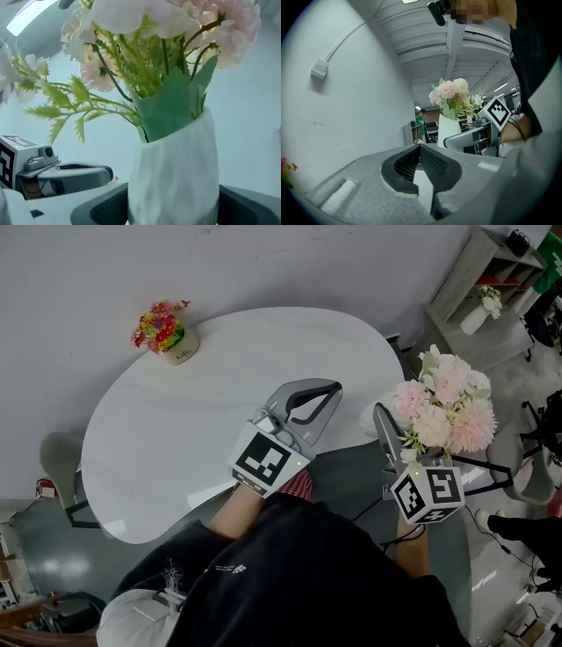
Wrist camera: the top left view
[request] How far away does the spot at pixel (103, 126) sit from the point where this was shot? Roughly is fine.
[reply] 74 centimetres
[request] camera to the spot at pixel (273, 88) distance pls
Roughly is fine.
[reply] 47 centimetres
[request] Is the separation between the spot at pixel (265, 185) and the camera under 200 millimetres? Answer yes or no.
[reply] no
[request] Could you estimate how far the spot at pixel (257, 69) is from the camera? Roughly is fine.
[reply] 55 centimetres
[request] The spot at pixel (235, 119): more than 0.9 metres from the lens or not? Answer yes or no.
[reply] no
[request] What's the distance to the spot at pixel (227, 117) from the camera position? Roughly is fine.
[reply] 53 centimetres
